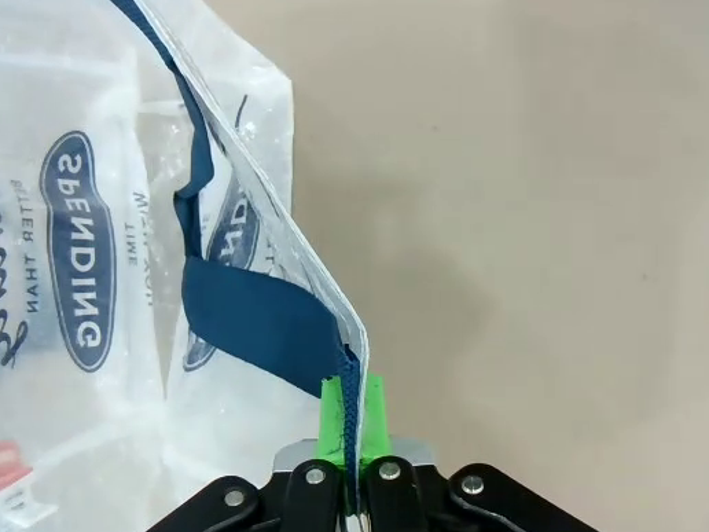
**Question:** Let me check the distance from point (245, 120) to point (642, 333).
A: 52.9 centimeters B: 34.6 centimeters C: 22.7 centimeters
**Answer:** B

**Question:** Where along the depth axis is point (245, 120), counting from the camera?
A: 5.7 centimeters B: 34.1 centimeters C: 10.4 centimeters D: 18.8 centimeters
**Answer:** B

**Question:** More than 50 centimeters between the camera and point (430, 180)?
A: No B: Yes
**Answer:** A

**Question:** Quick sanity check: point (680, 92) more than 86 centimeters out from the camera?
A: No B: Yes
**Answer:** A

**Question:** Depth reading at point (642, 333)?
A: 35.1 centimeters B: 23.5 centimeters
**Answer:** A

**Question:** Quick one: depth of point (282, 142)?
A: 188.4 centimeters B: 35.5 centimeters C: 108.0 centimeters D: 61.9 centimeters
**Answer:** B

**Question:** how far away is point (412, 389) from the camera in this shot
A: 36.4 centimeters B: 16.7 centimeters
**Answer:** A

